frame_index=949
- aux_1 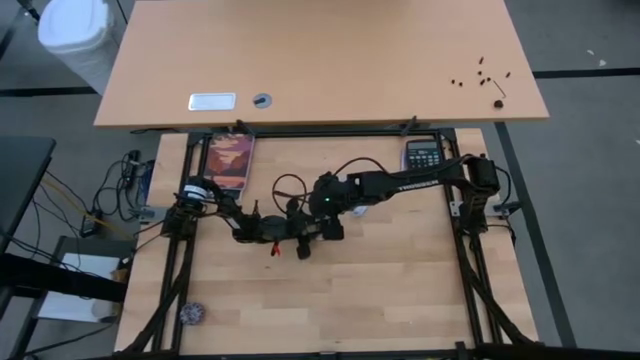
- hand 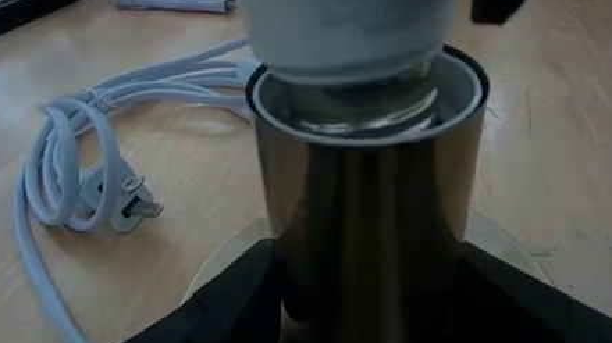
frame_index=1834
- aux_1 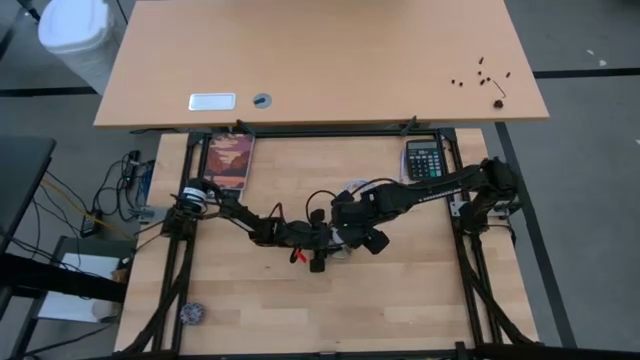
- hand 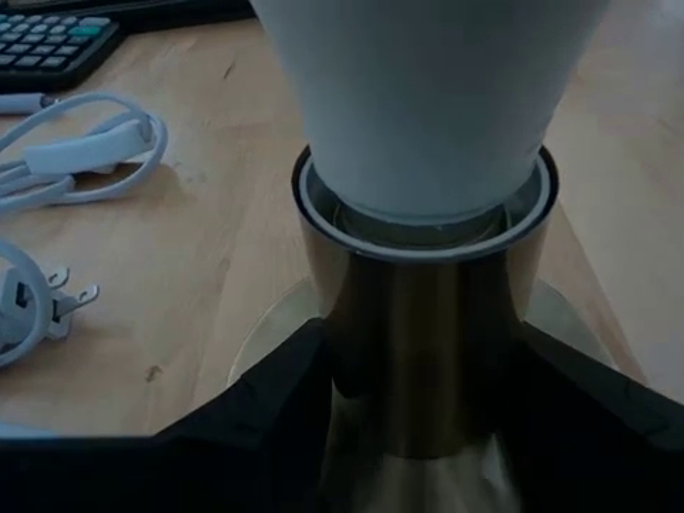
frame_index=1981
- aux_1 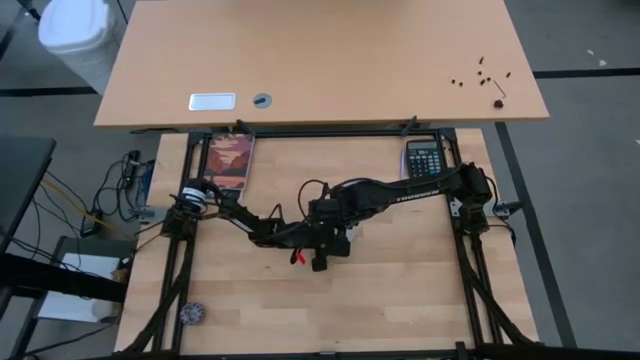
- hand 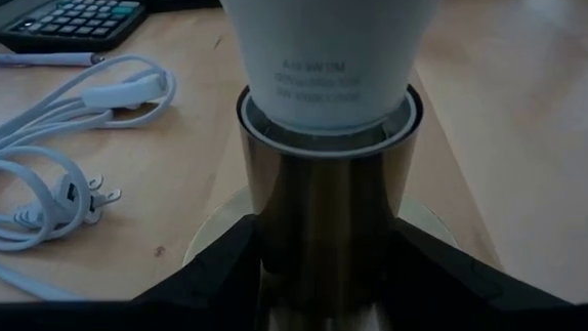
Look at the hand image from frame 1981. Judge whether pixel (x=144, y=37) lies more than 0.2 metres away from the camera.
Yes

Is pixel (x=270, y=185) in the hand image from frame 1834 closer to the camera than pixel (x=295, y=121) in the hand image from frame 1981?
No

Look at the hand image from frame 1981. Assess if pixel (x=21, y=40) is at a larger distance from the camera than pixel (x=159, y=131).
Yes

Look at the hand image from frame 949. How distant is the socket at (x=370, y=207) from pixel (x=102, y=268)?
About 0.12 metres

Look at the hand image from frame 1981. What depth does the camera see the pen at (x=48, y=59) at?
About 0.31 metres

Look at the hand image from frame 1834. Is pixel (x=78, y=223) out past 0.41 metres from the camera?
No

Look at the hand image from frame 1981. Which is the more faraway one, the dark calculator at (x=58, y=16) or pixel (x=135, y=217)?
The dark calculator at (x=58, y=16)

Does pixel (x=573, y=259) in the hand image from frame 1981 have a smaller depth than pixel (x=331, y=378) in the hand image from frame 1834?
No

